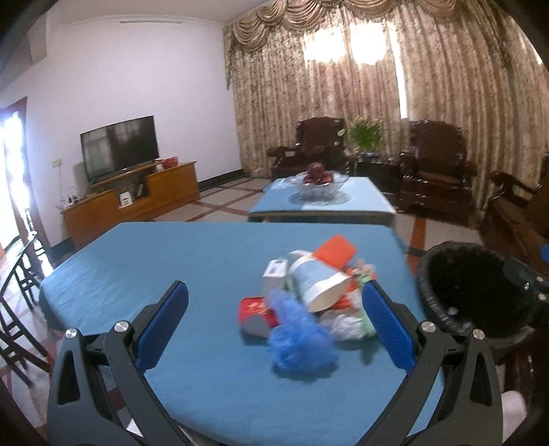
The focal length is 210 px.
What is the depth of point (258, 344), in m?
0.293
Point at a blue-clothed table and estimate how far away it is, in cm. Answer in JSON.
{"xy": [172, 257], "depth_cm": 56.0}
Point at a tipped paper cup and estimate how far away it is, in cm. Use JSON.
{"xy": [321, 286], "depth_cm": 27.0}
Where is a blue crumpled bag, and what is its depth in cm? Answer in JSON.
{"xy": [299, 340], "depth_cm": 22.7}
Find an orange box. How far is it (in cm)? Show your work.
Pixel: (335, 252)
Edge pixels: (323, 243), (350, 260)
Apparent size = sqrt((350 - 323)^2 + (260 - 243)^2) = 32 px
Physical size ≈ 6.7 cm
Distance = focal length * physical size / apparent size = 210 * 6.7 / 32 = 44.0 cm
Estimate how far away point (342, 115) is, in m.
2.571
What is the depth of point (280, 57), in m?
2.711
